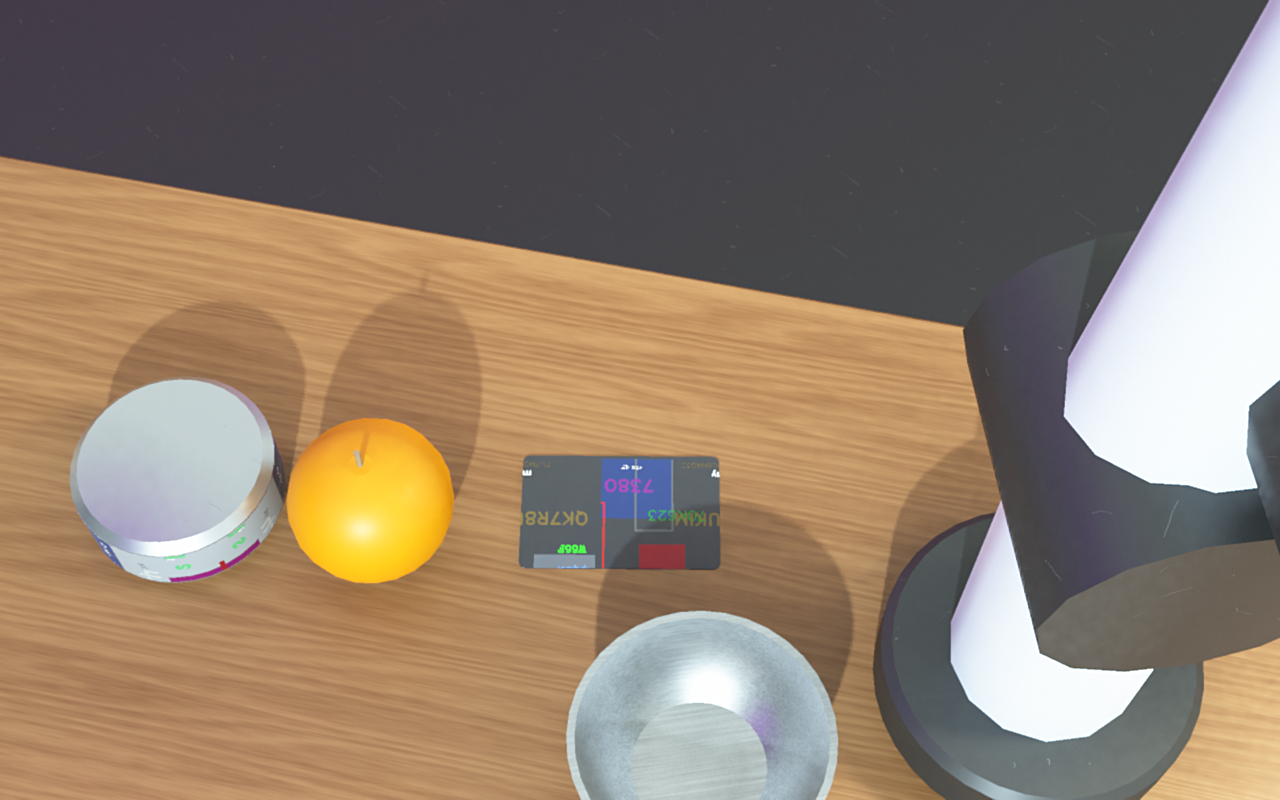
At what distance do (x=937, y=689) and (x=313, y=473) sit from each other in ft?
0.854

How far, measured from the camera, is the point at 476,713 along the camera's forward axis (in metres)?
0.694

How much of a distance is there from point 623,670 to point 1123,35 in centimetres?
127.1

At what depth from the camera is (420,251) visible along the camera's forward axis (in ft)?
2.650

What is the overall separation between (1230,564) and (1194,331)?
8.4cm

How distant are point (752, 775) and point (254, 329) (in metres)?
0.306

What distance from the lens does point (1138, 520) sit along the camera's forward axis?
474 millimetres

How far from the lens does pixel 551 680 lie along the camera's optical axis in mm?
701

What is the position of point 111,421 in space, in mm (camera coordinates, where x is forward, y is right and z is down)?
(722, -223, 9)

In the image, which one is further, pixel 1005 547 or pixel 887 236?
pixel 887 236

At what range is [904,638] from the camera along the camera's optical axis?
67.3 cm

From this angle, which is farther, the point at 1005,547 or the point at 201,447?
the point at 201,447

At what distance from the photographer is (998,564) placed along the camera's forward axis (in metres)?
0.584

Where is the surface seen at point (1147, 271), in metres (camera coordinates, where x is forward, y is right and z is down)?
(0.438, 0.130, -0.033)

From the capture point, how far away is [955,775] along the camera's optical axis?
0.649m

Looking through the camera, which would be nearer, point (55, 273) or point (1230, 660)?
point (1230, 660)

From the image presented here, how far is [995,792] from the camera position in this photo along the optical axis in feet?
2.115
